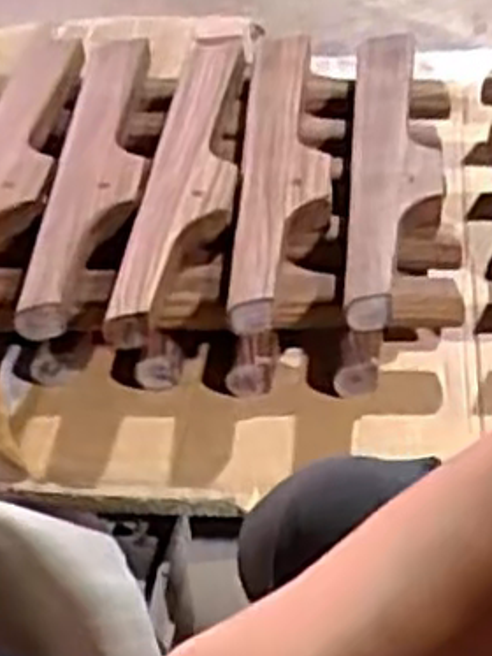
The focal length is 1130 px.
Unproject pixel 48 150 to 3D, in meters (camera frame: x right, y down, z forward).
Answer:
(-0.229, -0.202, 1.403)

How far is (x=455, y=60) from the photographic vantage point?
173.8cm

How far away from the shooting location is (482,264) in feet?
4.439

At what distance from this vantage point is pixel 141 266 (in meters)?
1.172

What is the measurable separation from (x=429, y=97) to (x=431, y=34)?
35.58 inches

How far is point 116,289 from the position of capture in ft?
3.840

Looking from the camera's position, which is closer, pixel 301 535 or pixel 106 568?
pixel 301 535

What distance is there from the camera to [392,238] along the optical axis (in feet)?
3.707

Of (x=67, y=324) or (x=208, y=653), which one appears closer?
(x=208, y=653)

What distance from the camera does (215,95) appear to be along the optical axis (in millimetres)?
1451

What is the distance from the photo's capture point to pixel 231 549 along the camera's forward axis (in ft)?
3.772

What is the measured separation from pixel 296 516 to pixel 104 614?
1.232 ft

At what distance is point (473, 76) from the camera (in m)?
1.723

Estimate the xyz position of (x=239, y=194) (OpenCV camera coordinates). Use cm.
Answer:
(-0.5, -13.6, 122.1)

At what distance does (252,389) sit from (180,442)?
90mm

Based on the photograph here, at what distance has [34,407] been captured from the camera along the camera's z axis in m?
1.163

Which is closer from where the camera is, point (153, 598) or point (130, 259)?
point (153, 598)

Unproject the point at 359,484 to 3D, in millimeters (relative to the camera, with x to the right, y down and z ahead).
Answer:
(56, 77, 555)

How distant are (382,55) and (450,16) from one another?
0.986 meters

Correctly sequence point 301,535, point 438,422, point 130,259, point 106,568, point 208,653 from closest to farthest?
1. point 208,653
2. point 301,535
3. point 106,568
4. point 438,422
5. point 130,259

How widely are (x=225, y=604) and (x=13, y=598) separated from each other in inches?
13.39

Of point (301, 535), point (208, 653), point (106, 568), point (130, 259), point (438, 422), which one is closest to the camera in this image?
point (208, 653)

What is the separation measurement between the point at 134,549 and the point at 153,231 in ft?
1.148
